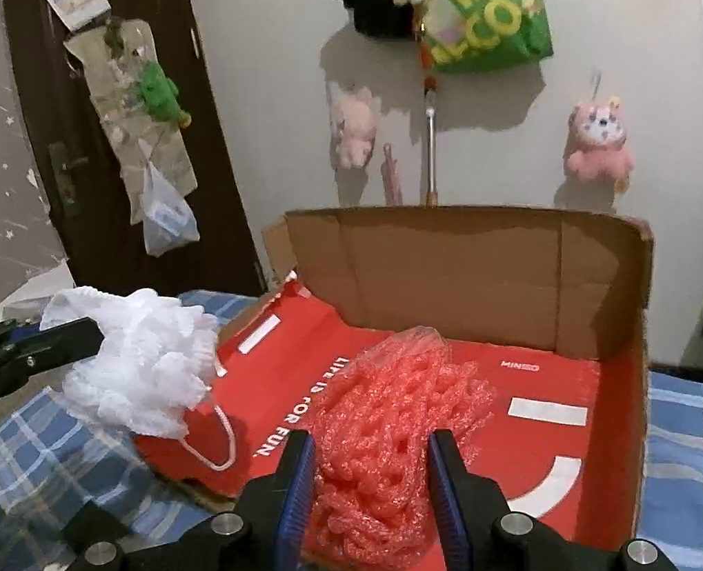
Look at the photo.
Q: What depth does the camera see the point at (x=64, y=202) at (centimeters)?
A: 113.1
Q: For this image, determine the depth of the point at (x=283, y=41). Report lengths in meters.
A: 1.332
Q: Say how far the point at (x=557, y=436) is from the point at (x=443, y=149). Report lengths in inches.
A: 43.8
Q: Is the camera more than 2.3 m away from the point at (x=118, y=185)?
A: no
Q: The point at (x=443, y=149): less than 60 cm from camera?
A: no
